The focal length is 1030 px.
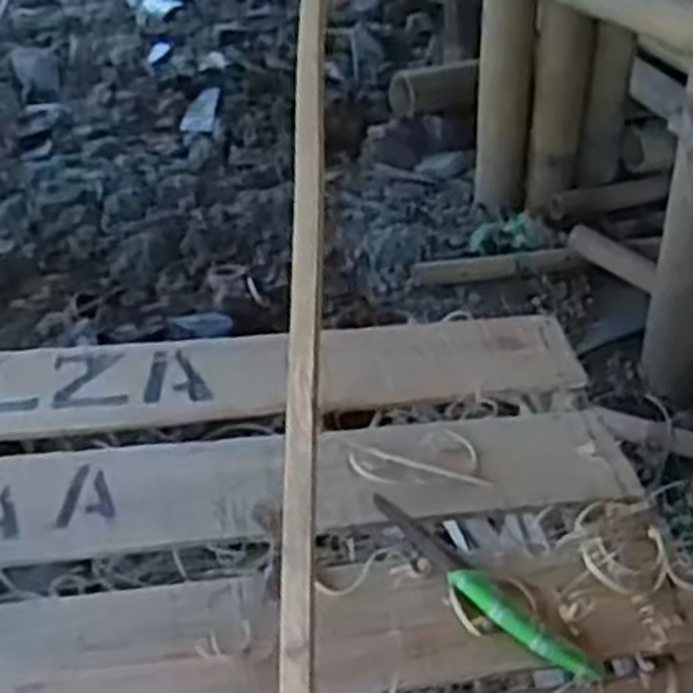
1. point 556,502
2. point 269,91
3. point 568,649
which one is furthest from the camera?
point 269,91

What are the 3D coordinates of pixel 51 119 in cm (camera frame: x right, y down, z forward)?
(-52.2, -40.2, 191.5)

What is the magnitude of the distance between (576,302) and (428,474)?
89.5 cm

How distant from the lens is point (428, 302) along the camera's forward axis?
1.502 metres

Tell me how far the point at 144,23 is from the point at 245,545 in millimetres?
1952

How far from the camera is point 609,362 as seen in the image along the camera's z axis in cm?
139.8

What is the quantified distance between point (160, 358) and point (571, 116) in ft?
3.398

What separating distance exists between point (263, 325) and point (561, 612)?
36.58 inches

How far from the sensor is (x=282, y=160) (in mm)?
1808

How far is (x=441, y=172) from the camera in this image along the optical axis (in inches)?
70.64

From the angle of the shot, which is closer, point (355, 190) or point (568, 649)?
point (568, 649)

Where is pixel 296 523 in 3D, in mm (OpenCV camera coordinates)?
(-14, 49, 285)

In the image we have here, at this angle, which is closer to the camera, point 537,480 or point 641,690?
point 641,690

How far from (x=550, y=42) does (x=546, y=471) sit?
1.036 m

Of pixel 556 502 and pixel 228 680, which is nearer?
pixel 228 680

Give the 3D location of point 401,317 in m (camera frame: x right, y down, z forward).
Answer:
(0.080, -0.041, 1.478)

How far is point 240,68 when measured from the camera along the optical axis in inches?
80.97

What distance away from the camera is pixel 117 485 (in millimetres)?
655

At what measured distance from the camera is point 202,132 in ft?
6.240

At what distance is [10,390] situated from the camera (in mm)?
736

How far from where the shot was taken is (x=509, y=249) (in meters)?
1.515

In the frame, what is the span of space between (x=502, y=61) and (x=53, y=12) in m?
1.220

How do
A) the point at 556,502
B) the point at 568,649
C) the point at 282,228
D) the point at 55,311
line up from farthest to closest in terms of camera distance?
the point at 282,228
the point at 55,311
the point at 556,502
the point at 568,649
